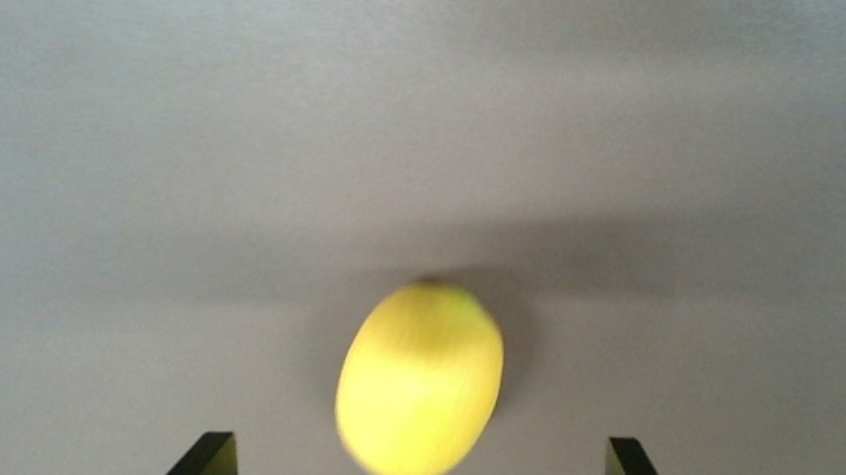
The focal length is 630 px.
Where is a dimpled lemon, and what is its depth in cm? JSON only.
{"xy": [418, 382], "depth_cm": 22.9}
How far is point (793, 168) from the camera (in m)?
0.25
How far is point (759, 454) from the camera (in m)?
0.29
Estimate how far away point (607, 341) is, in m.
0.28
